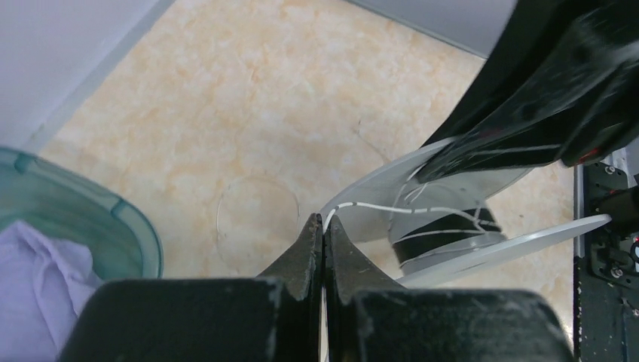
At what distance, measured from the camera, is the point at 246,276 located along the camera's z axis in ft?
1.222

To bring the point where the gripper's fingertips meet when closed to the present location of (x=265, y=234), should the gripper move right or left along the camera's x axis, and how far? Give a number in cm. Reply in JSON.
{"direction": "left", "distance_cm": 7.2}

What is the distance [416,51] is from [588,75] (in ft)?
1.632

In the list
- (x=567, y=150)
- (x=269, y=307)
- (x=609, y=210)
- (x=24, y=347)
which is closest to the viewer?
(x=269, y=307)

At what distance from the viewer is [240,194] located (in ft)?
1.343

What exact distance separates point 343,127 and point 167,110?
24.3 centimetres

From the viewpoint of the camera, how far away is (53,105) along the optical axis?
16.30 inches

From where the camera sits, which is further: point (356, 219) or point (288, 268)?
point (356, 219)

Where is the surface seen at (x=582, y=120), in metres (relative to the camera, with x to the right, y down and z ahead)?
(0.116, -0.027, 0.145)

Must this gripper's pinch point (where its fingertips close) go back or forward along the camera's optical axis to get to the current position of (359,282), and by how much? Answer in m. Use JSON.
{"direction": "back", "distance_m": 0.071}

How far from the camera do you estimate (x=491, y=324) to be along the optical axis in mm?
32

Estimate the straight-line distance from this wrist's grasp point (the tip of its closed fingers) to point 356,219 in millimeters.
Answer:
89

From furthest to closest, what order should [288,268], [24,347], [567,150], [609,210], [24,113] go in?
1. [609,210]
2. [24,113]
3. [24,347]
4. [567,150]
5. [288,268]

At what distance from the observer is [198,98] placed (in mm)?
453

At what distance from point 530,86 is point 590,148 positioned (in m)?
0.056

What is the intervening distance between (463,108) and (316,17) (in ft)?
1.514

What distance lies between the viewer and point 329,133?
47.0 cm

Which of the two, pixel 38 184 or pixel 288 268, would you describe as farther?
pixel 38 184

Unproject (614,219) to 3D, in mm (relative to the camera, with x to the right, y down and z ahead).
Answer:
(416, 56, 462)

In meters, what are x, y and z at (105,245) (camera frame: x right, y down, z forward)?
(-0.233, 0.068, 0.341)

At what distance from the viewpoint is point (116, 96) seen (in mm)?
431

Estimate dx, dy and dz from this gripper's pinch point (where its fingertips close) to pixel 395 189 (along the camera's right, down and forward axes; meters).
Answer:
(0.046, -0.014, 0.066)

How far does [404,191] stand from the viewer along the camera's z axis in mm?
218

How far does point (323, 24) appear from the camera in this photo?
0.557 meters

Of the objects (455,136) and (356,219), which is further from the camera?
(356,219)

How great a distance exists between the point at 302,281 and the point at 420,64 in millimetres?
561

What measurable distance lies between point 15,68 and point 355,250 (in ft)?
1.521
